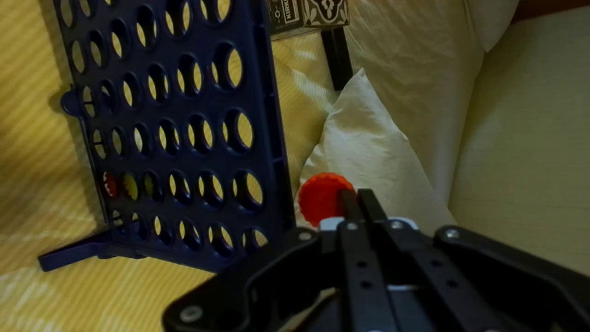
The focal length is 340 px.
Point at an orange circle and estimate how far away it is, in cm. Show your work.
Location: (319, 198)
Opposite edges: (300, 207), (351, 185)
Size in pixels = sqrt((351 - 300)^2 + (207 - 185)^2) = 56 px
True size ≈ 3.0 cm
Depth = focal length * true size / size in pixels = 340 * 3.0 / 56 = 18.2 cm
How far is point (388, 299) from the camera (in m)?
0.08
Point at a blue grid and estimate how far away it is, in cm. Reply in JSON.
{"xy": [218, 158], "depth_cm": 20.2}
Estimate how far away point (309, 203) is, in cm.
17.5
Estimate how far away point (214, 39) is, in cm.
18.3
